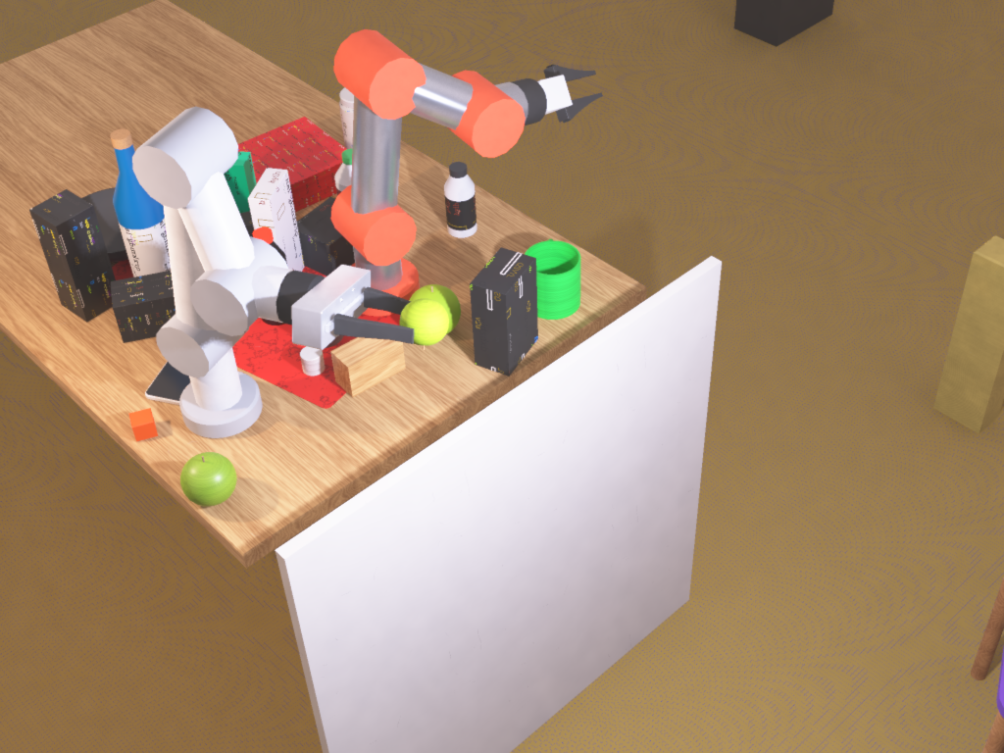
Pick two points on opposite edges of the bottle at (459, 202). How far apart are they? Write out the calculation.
Actual size ≈ 13.2 cm
Edges: (457, 162), (462, 236)
Size in pixels = √((462 - 457)² + (236 - 162)²) = 74 px
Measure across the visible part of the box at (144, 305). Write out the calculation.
Actual size ≈ 9.6 cm
Edges: (139, 277), (150, 336)
Size in pixels = √((150 - 139)² + (336 - 277)²) = 60 px
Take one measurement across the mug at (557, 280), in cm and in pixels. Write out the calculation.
Actual size ≈ 12.8 cm
Edges: (549, 239), (565, 316)
Size in pixels = √((565 - 549)² + (316 - 239)²) = 79 px
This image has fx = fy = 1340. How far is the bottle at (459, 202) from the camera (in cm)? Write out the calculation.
Distance = focal length · actual size / size in pixels = 1340 · 13.2 / 74 = 239.0 cm
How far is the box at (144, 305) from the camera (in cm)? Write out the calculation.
Distance = focal length · actual size / size in pixels = 1340 · 9.6 / 60 = 214.4 cm
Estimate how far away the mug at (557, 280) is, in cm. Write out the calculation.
Distance = focal length · actual size / size in pixels = 1340 · 12.8 / 79 = 217.1 cm
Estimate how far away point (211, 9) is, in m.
4.45
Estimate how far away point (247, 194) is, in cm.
224.4
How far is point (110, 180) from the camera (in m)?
2.47
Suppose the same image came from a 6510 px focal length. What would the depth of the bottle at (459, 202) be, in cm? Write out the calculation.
Distance = focal length · actual size / size in pixels = 6510 · 13.2 / 74 = 1161.2 cm
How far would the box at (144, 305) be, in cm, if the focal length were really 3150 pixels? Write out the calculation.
Distance = focal length · actual size / size in pixels = 3150 · 9.6 / 60 = 504.0 cm
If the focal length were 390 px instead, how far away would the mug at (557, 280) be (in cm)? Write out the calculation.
Distance = focal length · actual size / size in pixels = 390 · 12.8 / 79 = 63.2 cm
